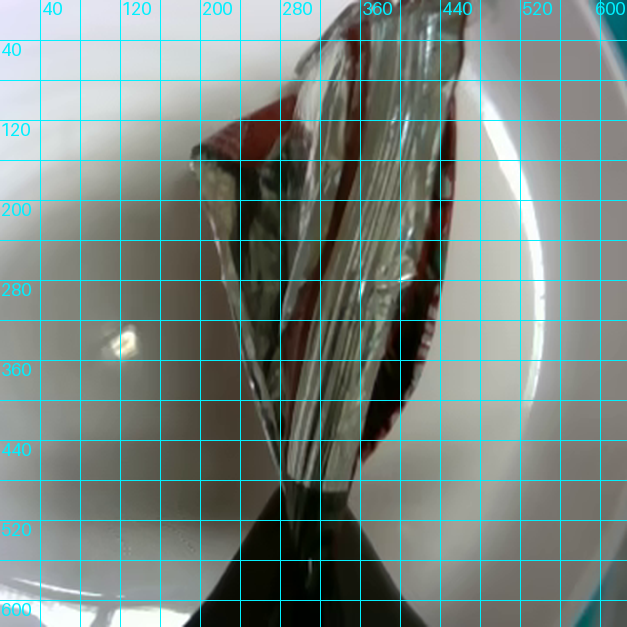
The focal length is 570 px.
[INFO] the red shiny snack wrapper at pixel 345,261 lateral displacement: right 0.2 inches
